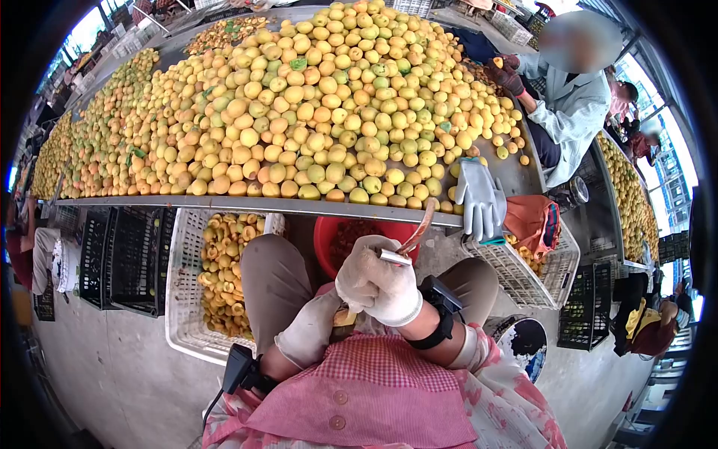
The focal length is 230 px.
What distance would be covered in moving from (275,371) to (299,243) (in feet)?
2.099

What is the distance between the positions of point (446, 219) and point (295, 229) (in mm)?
601

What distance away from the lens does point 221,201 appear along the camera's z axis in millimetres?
420

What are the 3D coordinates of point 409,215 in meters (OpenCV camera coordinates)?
(0.104, -0.046, 0.453)

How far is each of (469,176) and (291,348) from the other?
50.1cm

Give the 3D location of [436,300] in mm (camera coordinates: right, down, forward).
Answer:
(108, 84, 294)

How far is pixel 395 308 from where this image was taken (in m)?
0.222

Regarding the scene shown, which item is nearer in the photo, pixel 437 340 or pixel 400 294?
pixel 400 294

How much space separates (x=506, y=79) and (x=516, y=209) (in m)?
0.448

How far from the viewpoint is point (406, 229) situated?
674mm

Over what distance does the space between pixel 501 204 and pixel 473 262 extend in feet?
0.506

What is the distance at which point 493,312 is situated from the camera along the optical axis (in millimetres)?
893

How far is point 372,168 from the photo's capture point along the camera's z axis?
458mm

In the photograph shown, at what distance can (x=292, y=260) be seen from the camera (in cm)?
47.6

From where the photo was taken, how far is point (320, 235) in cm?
62.4

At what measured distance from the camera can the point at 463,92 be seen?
0.496 meters

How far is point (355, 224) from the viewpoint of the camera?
2.905 ft

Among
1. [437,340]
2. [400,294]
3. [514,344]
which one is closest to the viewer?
[400,294]

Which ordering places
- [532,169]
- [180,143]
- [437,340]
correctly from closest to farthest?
[437,340]
[180,143]
[532,169]

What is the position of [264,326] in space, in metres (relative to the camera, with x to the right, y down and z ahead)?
(-0.184, 0.175, 0.405)

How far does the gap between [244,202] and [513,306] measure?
1.178 m

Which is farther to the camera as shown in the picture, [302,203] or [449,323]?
[302,203]
